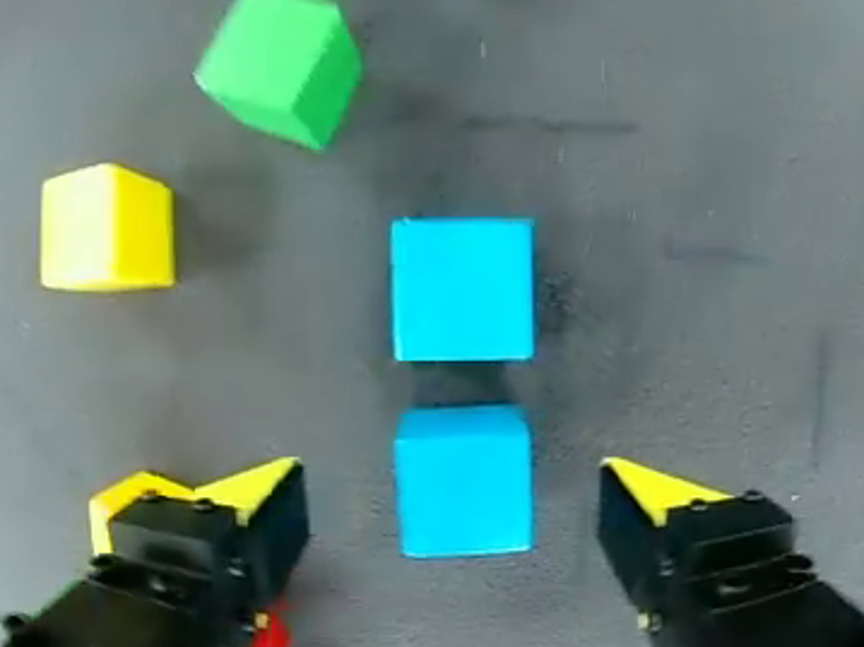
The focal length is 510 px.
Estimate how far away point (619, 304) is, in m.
0.138
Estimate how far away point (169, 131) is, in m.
0.138
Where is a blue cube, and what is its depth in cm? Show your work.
Position in the image: (460, 477)
Endpoints: (395, 481), (533, 481)
Span in pixels = 533 − 395 = 138 px
Real span ≈ 3.0 cm
Depth = focal length × real span ÷ span in pixels = 510 × 3.0 ÷ 138 = 11.1 cm
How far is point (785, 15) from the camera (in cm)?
14.0
